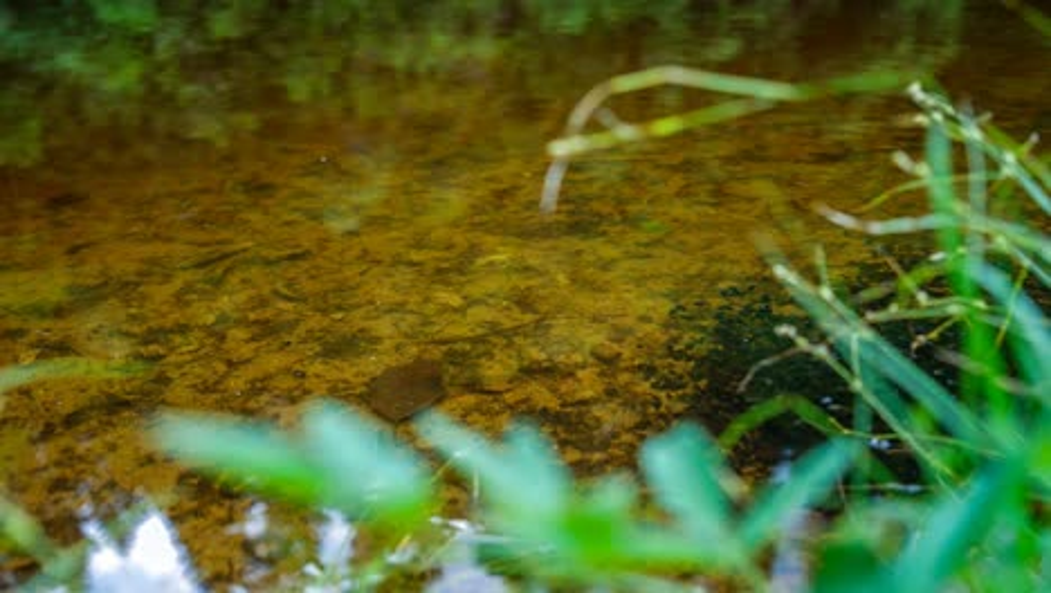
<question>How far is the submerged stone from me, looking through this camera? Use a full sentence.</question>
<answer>The depth at the submerged stone is 1.65 m.</answer>
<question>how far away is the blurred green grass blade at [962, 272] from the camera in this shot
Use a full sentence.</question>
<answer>The blurred green grass blade at [962, 272] appears at a camera distance of 1.05 m.</answer>
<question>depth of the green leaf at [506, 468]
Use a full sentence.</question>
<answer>Relative to the camera, the green leaf at [506, 468] sits at a depth of 0.55 m.</answer>
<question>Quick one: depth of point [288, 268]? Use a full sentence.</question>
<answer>Point [288, 268] appears at a camera distance of 2.00 m.</answer>
